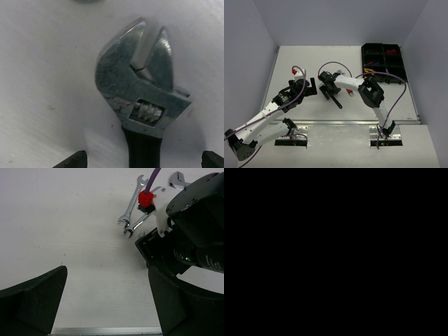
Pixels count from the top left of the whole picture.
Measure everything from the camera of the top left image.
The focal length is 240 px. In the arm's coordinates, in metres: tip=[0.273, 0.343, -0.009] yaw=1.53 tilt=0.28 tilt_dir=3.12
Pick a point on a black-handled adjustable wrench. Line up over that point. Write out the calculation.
Black-handled adjustable wrench: pixel (142, 154)
Spot straight below the gripper: (143, 156)
Error right in the picture: about -0.001 m
Error up in the picture: about 0.002 m
Picture right, in the arm's axes = (cos(yaw), sin(yaw)) = (cos(1.53), sin(1.53)) = (0.041, 0.999)
Picture up, in the arm's axes = (-sin(yaw), cos(yaw)) = (-0.999, 0.041)
Move = error right * picture right + error up * picture up = -0.001 * (0.041, 0.999) + 0.002 * (-0.999, 0.041) = (-0.002, -0.001) m
New position = tip + move = (0.273, 0.343) + (-0.002, -0.001) = (0.271, 0.342) m
Distance to move = sqrt((-0.002)^2 + (-0.001)^2) = 0.002 m
Lined up before moving (within 0.02 m)? 0.002 < 0.02, so yes
